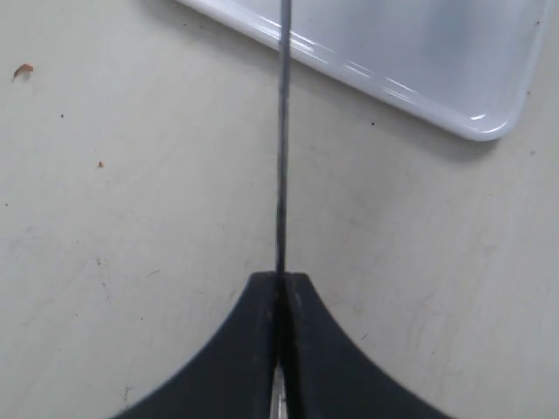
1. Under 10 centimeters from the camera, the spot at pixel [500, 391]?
Nope.
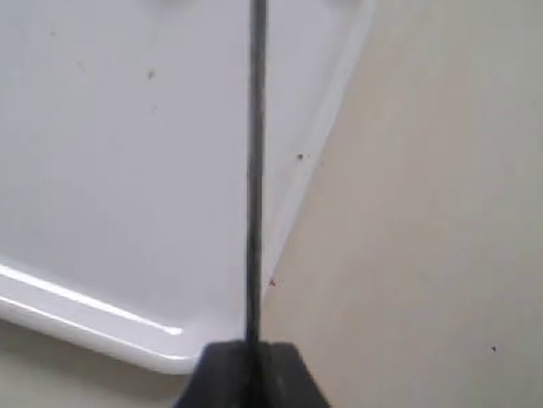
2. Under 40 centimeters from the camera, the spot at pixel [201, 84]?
Yep.
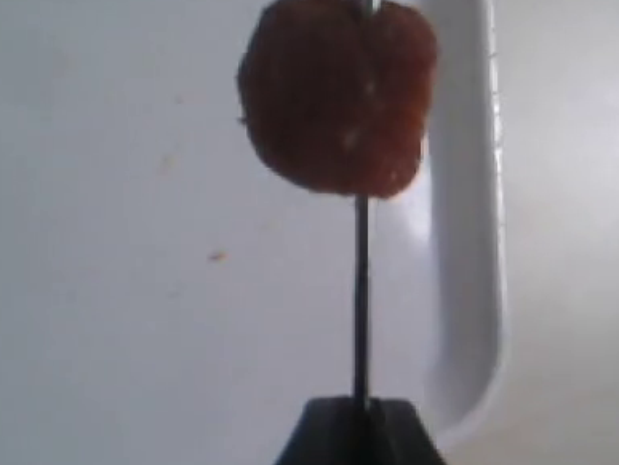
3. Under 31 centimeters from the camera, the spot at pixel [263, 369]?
Yep.
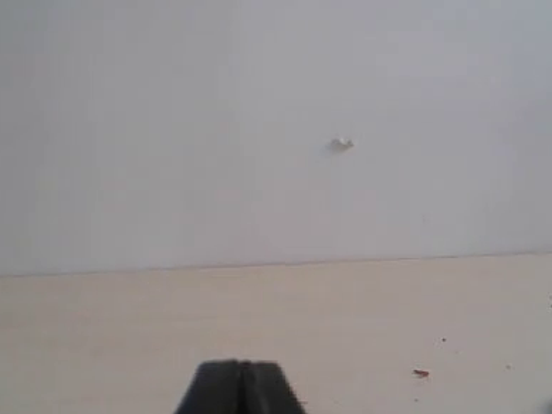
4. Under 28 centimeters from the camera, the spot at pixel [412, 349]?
Nope.
